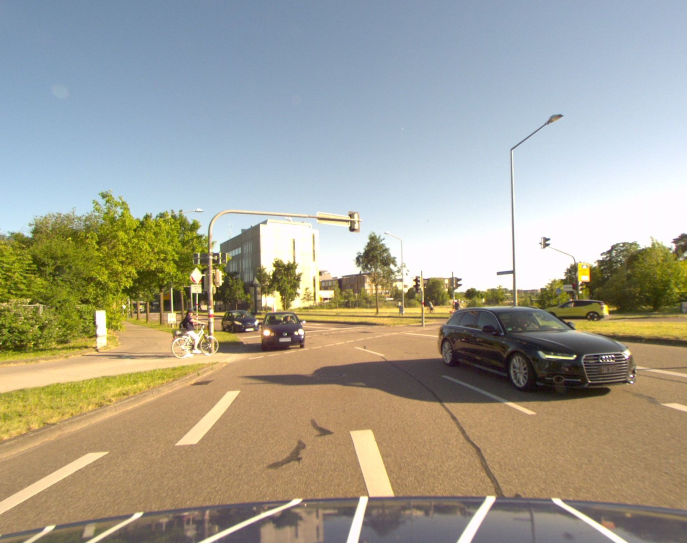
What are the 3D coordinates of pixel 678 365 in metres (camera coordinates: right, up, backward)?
(7.69, -2.13, -7.95)

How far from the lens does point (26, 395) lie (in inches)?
316

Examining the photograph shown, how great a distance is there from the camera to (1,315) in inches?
591

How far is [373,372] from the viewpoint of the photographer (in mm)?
9218

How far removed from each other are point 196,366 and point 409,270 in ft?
130

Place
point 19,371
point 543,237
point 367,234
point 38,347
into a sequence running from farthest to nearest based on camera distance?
point 367,234 > point 543,237 > point 38,347 > point 19,371

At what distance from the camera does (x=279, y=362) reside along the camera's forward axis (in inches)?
462

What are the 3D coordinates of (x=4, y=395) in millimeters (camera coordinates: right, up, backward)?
(-6942, -2593, -7968)

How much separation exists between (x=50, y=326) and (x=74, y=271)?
3.73 metres

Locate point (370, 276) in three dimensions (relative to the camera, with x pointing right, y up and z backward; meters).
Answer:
(4.11, -0.82, -53.53)

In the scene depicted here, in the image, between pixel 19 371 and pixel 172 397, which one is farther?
pixel 19 371

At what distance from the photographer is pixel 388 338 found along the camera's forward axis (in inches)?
686

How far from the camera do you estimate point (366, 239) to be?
5231 centimetres

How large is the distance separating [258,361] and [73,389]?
5032 mm

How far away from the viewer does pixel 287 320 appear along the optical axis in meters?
15.8

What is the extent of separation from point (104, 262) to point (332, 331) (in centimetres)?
1372

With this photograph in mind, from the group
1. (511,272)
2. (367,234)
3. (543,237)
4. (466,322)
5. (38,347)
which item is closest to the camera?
(466,322)

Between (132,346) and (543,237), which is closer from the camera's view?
(132,346)

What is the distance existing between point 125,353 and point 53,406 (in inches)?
342

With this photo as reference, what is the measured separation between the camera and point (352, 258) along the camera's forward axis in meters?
50.1

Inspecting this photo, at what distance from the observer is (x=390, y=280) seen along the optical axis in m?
48.6

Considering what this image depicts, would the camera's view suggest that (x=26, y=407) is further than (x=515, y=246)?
No

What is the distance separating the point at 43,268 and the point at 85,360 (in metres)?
8.76
